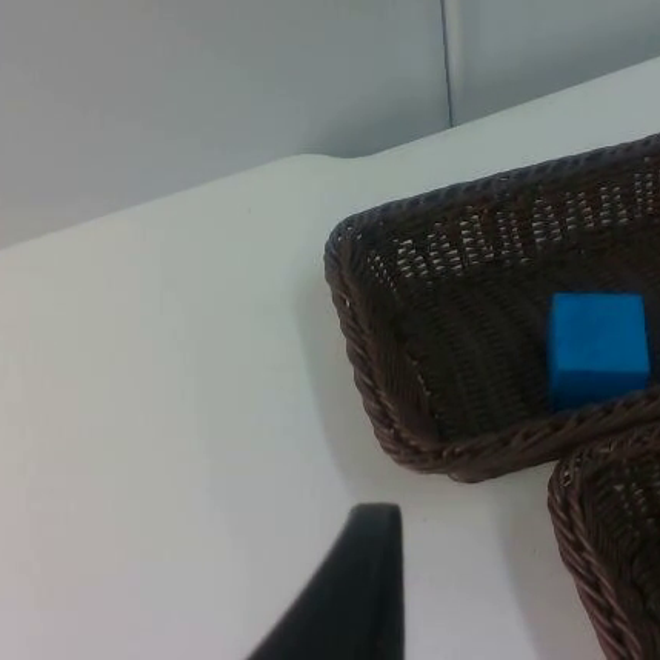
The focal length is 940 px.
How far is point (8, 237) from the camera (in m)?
0.680
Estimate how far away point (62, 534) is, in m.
0.532
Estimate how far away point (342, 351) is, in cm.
60.2
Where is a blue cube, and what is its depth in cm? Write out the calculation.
Location: (599, 348)
Opposite edges: (548, 352), (646, 348)
Apparent size = √((646 − 548)² + (352 − 348)²) = 98 px
Real size ≈ 5.2 cm
Distance = focal length × real size ÷ apparent size = 940 × 5.2 ÷ 98 = 49.9 cm
